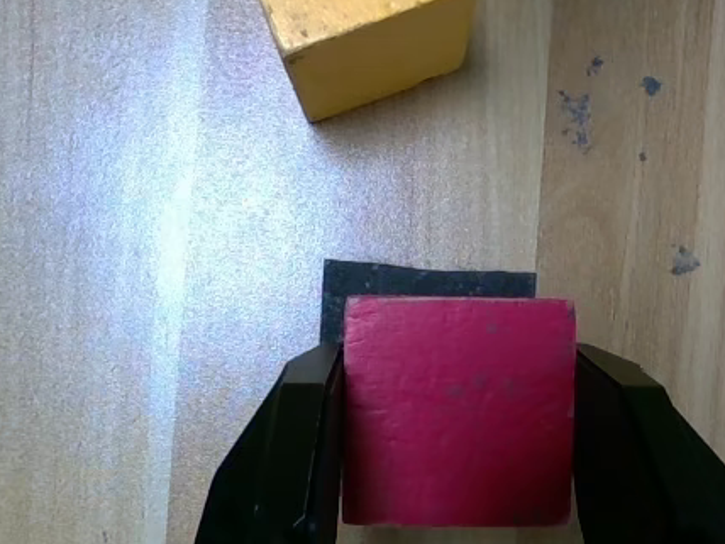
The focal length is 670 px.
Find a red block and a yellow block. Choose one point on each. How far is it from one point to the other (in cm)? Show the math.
Red block: at (459, 385), depth ≈ 11.9 cm
Yellow block: at (368, 4), depth ≈ 12.6 cm
Gap across the image ≈ 7.4 cm
Depth gap = 12.6 - 11.9 = 0.7 cm
Straight-line distance = √(gap across the image² + depth gap²) = √(7.4² + 0.7²) = 7.4 cm
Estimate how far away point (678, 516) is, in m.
0.082
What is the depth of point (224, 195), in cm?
16.1
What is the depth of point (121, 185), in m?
0.160
